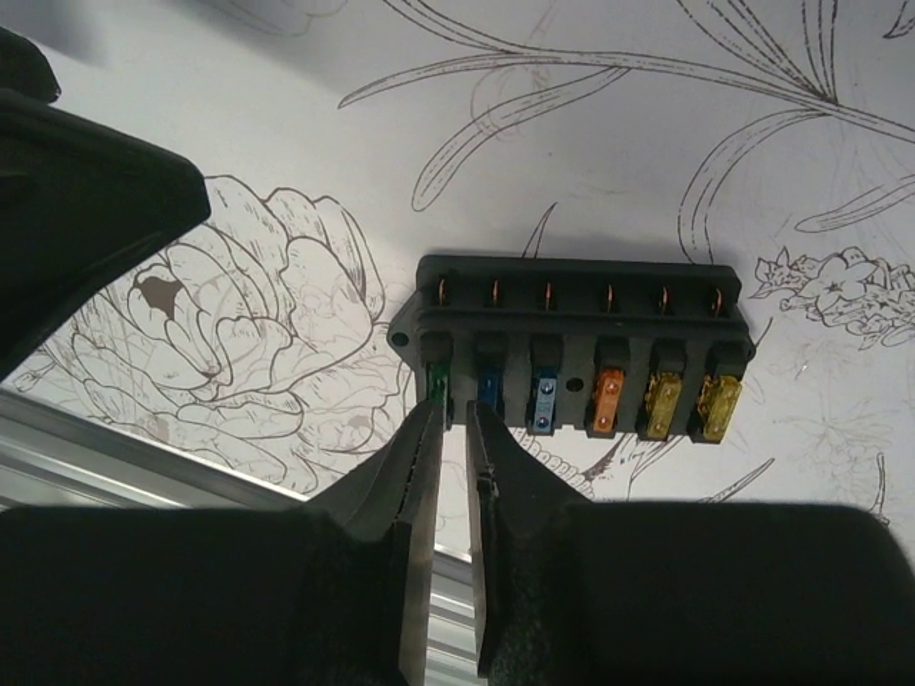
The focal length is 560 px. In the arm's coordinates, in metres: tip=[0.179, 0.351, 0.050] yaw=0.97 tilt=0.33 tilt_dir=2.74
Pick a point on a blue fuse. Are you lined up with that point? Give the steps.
Blue fuse: at (545, 379)
Going straight down, the gripper lands at: (445, 387)
Error right in the image: about 0.027 m
Error up in the image: about 0.006 m
Image right, in the arm's axes = (cos(yaw), sin(yaw)) = (cos(0.97), sin(0.97)) = (0.565, 0.825)
Image up, in the arm's axes = (-sin(yaw), cos(yaw)) = (-0.825, 0.565)
Move = error right * image right + error up * image up = 0.027 * (0.565, 0.825) + 0.006 * (-0.825, 0.565) = (0.010, 0.026) m
New position = tip + move = (0.179, 0.351) + (0.010, 0.026) = (0.189, 0.377) m
Distance to move = sqrt(0.010^2 + 0.026^2) = 0.028 m
Lined up (within 0.02 m)? 0.028 >= 0.02, so no
